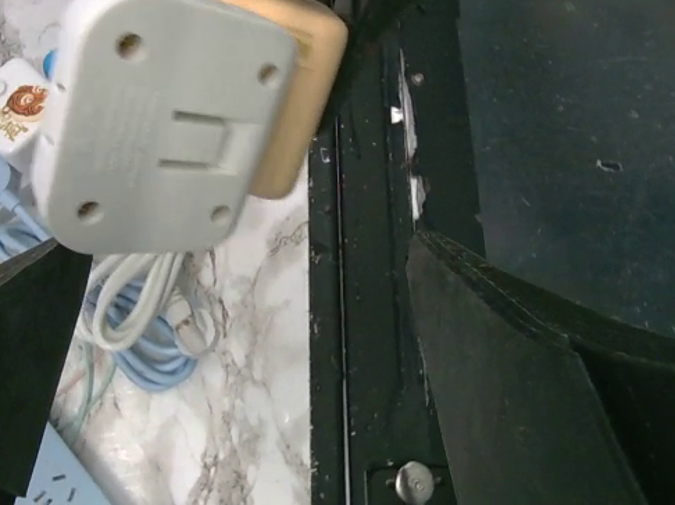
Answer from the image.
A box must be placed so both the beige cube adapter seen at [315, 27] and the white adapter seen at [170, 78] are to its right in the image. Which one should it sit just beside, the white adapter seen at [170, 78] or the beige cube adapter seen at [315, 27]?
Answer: the white adapter
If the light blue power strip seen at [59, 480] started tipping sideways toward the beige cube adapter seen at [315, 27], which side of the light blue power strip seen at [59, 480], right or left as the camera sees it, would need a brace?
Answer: right
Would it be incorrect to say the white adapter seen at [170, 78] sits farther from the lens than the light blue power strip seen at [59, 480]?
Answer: yes
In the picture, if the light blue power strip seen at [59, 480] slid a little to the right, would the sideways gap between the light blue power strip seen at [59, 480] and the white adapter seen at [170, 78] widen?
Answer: no
